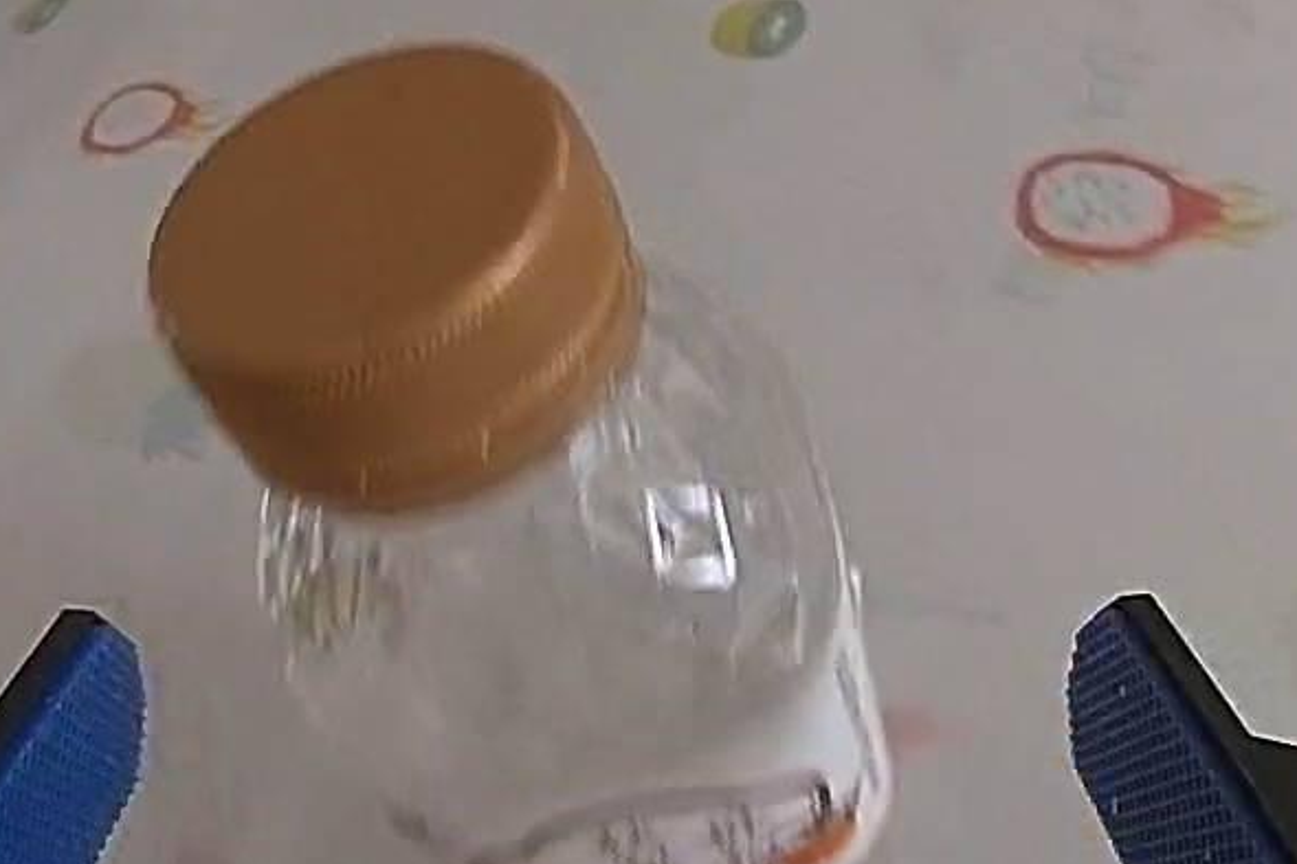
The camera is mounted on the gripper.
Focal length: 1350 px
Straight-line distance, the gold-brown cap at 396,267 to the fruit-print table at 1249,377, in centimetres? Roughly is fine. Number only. 20
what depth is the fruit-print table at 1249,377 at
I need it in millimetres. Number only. 239
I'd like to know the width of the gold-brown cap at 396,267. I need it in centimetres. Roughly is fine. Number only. 4
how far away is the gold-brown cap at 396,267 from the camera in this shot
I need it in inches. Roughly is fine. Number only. 4
